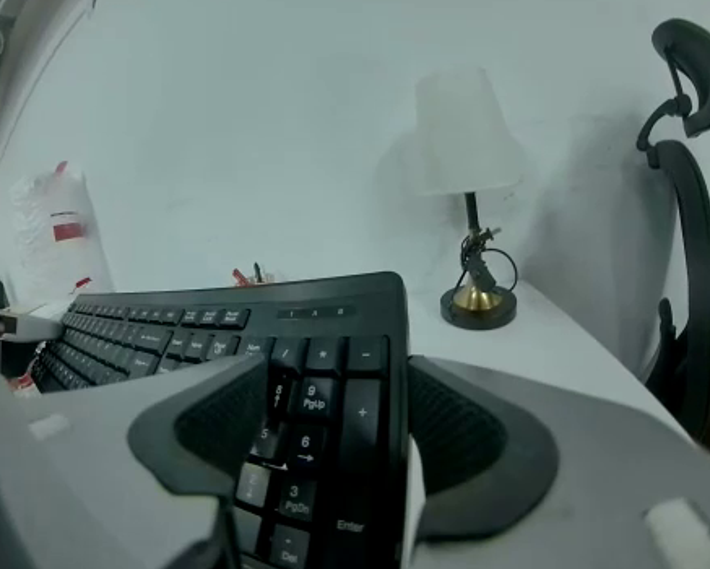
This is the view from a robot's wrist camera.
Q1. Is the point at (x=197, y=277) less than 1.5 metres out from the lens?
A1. Yep.

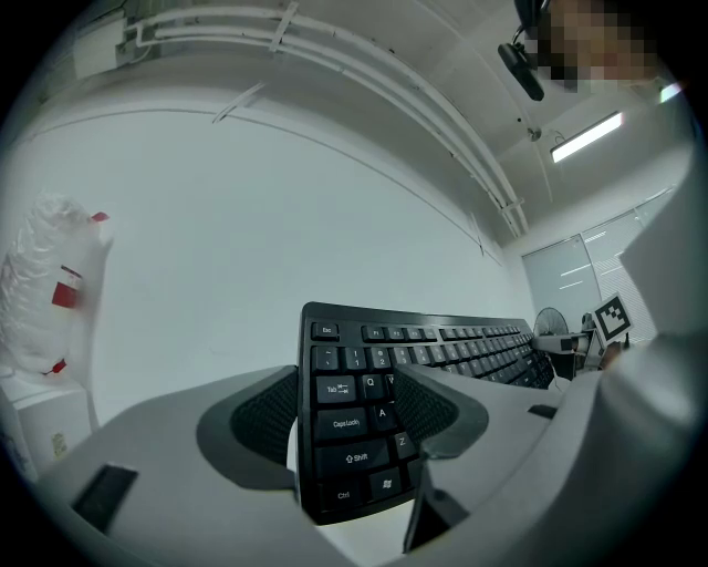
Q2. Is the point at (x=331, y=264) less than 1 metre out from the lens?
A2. Yep.

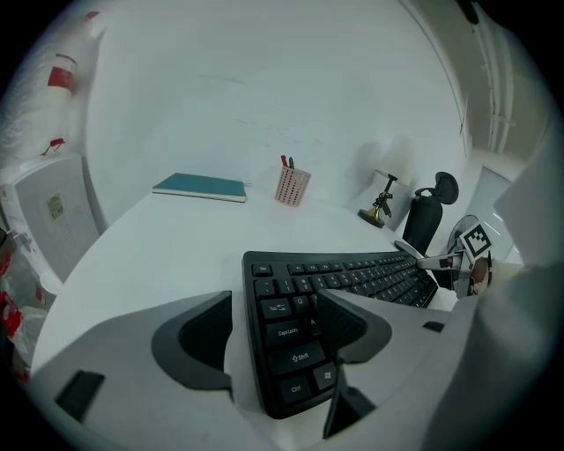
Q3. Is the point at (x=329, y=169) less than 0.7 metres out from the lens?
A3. Yep.

